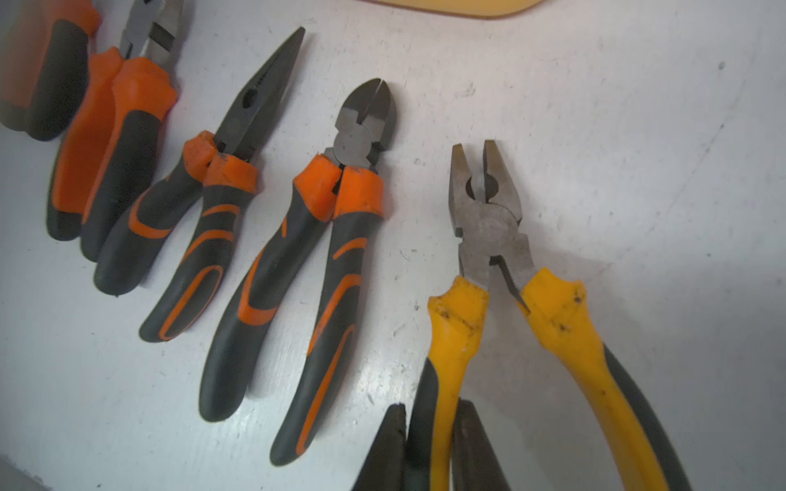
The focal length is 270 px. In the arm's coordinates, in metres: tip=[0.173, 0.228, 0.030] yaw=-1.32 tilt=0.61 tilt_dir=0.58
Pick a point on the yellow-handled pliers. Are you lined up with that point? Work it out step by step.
Yellow-handled pliers: at (489, 237)
Spot straight below the gripper: (420, 412)
Error right in the picture ≈ 0.025 m
Error up in the picture ≈ 0.057 m
Picture right, in the arm's axes = (cos(yaw), sin(yaw)) = (cos(-1.32), sin(-1.32)) = (0.248, -0.969)
Picture up, in the arm's axes = (-sin(yaw), cos(yaw)) = (0.969, 0.248)
Move = error right × picture right + error up × picture up = 0.025 × (0.248, -0.969) + 0.057 × (0.969, 0.248) = (0.061, -0.010) m
Goal = tip + move = (0.173, 0.228) + (0.061, -0.010) = (0.234, 0.218) m
Distance to move = √(0.061² + (-0.010)²) = 0.062 m
Lined up (within 0.02 m)? 0.062 ≥ 0.02, so no
